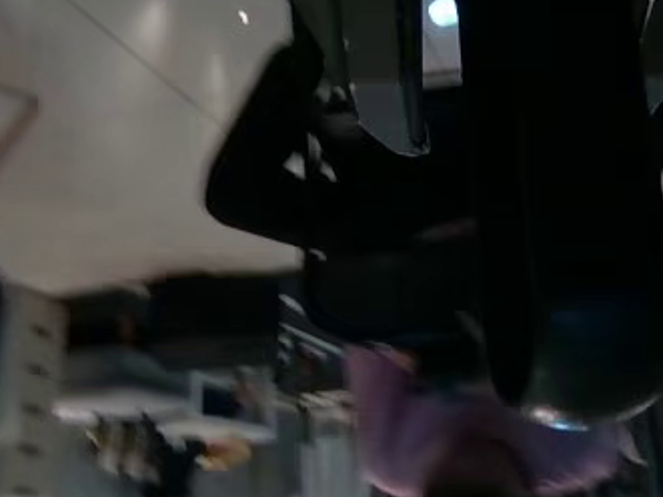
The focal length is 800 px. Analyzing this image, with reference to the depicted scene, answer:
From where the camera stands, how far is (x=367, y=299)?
943 mm

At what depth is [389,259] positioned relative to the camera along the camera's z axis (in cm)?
96.8

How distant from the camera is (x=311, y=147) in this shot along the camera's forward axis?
1041 mm

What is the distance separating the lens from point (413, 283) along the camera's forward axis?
946mm

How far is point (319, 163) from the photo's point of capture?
1060 millimetres

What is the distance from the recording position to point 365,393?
3.555 ft
